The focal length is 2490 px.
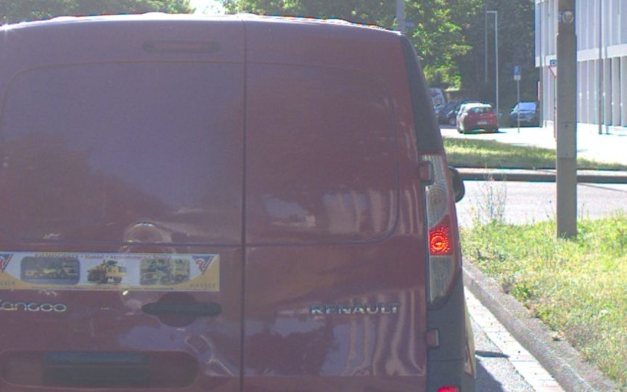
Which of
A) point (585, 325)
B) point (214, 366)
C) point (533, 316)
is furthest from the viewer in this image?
point (533, 316)

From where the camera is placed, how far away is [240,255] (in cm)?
748

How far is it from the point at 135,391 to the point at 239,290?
44 cm

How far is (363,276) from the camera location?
7520 millimetres

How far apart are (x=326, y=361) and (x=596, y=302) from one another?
30.6 feet

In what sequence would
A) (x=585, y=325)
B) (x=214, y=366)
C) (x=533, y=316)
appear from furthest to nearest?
(x=533, y=316) > (x=585, y=325) > (x=214, y=366)

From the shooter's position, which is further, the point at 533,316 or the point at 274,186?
the point at 533,316

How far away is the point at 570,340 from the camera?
1464cm

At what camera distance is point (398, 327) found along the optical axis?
753cm

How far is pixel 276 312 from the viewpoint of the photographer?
24.6ft

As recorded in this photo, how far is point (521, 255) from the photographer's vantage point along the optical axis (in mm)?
21156

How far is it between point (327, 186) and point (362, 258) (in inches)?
9.5

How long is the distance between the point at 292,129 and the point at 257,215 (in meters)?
0.28

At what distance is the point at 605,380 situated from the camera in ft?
41.3

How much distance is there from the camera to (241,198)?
7.48 meters

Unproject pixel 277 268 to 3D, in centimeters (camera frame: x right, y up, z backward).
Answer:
(-11, -22, -748)

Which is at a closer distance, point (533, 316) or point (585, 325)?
point (585, 325)

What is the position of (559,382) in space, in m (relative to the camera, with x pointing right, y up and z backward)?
(1.35, -1.01, -13.68)

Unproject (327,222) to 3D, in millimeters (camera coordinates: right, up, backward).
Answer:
(43, -79, -7513)

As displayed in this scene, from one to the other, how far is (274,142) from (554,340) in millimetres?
7694

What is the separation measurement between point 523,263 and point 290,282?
13144 mm

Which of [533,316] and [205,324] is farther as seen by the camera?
[533,316]

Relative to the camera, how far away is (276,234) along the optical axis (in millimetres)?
7526
